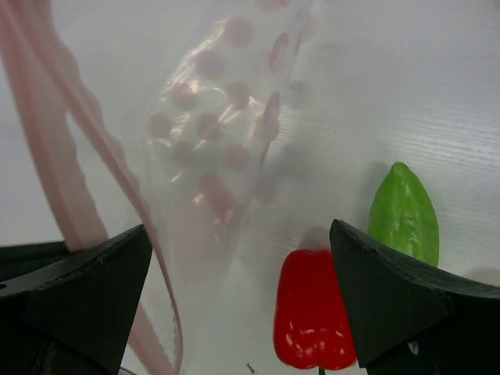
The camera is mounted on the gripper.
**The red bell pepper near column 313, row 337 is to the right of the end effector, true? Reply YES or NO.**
YES

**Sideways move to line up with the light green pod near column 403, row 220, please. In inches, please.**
That's 4.4 inches right.

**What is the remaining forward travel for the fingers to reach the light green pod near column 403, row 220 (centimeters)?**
Close to 3.9 centimeters.

